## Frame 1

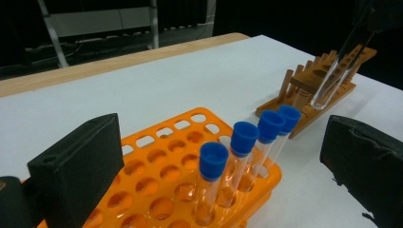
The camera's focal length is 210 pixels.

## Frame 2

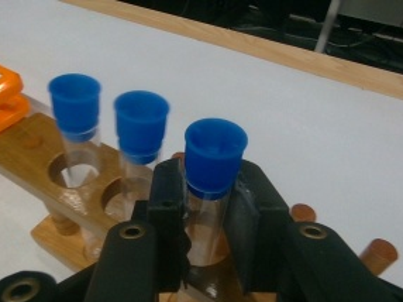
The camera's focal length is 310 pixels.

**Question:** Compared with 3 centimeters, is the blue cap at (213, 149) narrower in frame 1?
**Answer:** yes

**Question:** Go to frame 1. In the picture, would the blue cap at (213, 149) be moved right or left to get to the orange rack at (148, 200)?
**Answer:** left

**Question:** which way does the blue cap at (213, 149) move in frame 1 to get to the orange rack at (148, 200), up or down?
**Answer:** down

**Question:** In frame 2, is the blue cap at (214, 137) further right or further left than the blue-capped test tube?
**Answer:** right

